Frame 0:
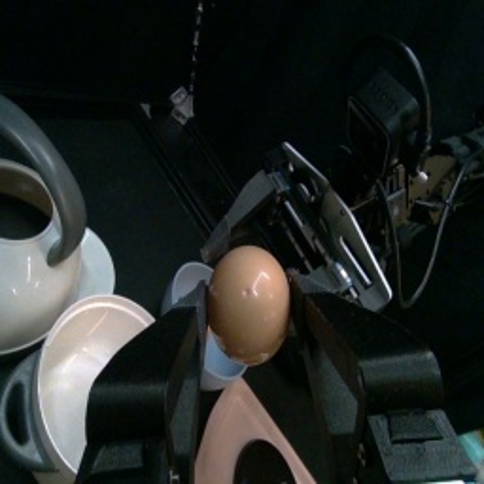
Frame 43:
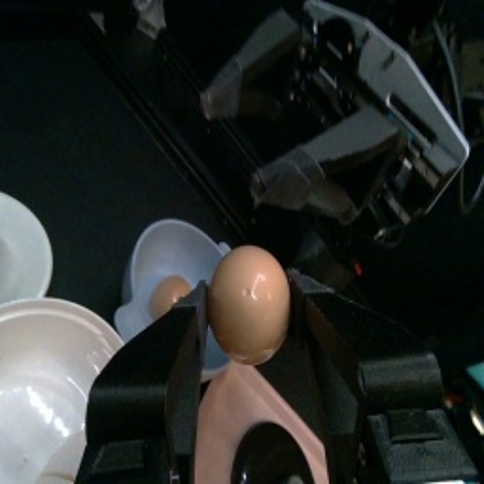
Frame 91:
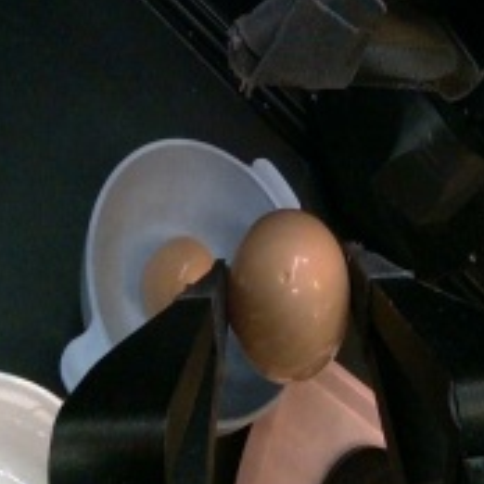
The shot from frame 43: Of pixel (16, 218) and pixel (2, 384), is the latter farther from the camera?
No.
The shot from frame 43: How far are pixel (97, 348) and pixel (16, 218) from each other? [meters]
~0.117m.
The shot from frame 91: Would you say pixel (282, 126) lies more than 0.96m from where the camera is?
No.
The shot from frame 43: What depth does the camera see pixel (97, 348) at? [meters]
~0.208m.
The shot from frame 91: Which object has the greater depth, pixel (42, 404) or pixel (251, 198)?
Pixel (251, 198).
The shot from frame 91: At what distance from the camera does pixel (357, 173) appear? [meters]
~0.376m.
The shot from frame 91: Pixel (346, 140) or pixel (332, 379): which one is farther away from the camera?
Pixel (346, 140).
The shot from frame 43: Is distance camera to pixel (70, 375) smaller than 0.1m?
No.
